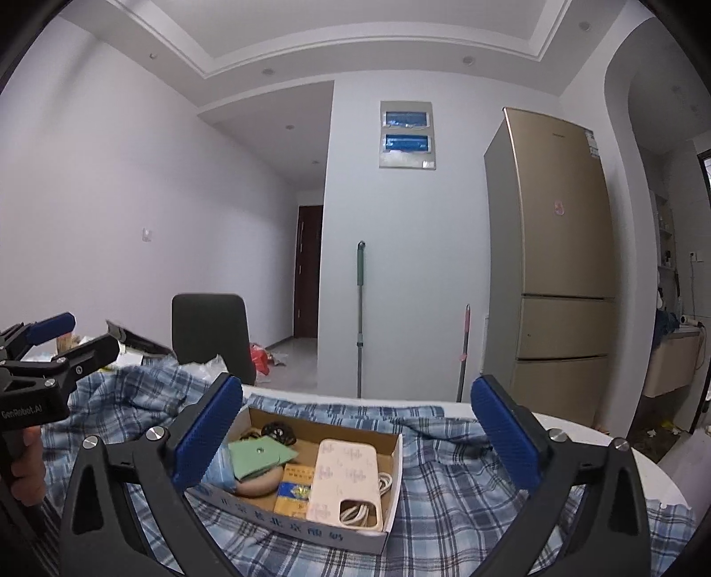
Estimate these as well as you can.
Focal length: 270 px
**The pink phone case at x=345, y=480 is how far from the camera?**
24.7 centimeters

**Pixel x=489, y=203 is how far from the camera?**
131.0 centimeters

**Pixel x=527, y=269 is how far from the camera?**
87.6 centimeters

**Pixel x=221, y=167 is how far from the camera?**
225.6 centimeters

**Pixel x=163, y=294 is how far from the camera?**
172.4 centimeters

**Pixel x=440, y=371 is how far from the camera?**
141.3 centimeters

